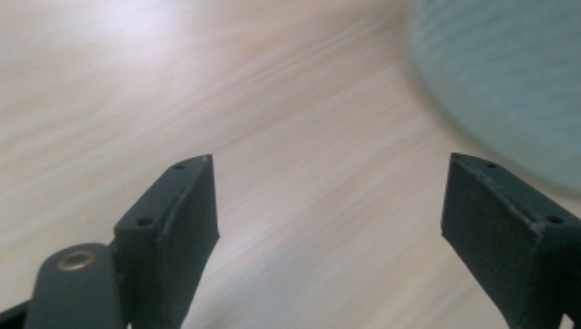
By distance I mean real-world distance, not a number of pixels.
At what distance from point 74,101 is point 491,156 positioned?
0.217 m

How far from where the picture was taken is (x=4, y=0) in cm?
21.4

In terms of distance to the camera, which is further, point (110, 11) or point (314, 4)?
point (314, 4)

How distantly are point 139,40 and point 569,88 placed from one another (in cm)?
21.9

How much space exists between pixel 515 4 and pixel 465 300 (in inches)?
5.08

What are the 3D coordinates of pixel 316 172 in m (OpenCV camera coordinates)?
(0.012, 0.004, 0.178)

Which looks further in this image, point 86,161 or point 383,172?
point 383,172

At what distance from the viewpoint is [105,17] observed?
218mm

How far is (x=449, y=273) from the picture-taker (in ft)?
0.517

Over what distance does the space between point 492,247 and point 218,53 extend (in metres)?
0.180

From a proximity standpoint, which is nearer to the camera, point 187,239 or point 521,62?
point 187,239

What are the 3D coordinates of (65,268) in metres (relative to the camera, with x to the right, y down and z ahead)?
(-0.038, 0.018, 0.063)

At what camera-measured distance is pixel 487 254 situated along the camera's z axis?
3.24 inches

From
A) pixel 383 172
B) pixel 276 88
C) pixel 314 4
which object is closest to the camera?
pixel 383 172

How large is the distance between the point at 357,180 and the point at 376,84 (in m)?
0.072

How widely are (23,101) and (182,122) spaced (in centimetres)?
7.5

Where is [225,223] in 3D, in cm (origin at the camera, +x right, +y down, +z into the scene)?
(-2.7, 2.5, 15.6)

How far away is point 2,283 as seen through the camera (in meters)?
0.131

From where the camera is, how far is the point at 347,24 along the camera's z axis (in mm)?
252

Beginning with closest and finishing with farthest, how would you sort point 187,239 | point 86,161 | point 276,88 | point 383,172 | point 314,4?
1. point 187,239
2. point 86,161
3. point 383,172
4. point 276,88
5. point 314,4

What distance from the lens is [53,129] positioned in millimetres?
170

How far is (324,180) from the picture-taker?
0.176 m

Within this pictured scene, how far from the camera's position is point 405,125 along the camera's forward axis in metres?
0.205
